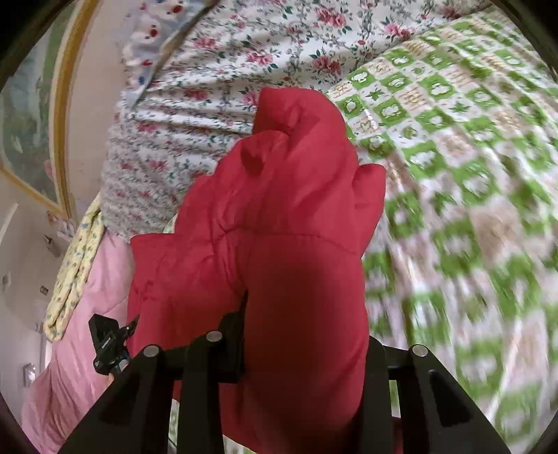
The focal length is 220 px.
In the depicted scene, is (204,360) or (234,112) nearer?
(204,360)

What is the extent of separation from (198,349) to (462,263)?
174mm

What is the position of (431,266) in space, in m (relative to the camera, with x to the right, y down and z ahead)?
(0.117, 0.022, 0.139)

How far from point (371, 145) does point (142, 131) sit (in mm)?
454

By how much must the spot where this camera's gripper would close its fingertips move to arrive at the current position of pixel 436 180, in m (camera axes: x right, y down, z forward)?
(0.138, -0.089, 0.024)

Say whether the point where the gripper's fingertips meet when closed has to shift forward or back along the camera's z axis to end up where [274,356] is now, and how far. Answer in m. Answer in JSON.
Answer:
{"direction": "back", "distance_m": 0.058}

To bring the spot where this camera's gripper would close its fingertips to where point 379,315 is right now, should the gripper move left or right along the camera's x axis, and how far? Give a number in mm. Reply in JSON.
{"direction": "right", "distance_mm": 81}

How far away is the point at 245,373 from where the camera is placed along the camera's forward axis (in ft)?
0.24

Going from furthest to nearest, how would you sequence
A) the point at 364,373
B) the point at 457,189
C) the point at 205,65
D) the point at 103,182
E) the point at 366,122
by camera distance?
the point at 103,182, the point at 205,65, the point at 366,122, the point at 457,189, the point at 364,373

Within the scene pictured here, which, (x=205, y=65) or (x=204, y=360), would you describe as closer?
(x=204, y=360)

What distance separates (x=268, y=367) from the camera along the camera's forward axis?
0.07 metres

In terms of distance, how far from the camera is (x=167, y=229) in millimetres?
651

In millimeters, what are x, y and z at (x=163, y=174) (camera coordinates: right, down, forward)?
(-292, -157, 447)

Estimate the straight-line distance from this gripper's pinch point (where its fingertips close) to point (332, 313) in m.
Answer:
0.06

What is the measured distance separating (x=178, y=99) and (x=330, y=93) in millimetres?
286

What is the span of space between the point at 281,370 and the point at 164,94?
47.5 centimetres

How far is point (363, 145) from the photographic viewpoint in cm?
23.4

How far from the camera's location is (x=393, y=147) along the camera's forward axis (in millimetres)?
198

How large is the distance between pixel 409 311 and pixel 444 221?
0.08 metres

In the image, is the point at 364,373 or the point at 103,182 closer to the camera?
the point at 364,373

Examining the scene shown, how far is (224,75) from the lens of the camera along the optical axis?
281mm

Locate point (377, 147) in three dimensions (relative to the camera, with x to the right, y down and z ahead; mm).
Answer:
(110, -107, 217)

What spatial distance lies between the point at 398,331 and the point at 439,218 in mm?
98

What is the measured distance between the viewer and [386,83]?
0.22 m

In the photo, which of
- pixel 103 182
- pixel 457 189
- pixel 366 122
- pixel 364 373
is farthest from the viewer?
pixel 103 182

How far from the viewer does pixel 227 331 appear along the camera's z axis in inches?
3.35

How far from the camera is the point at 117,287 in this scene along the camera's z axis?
640 millimetres
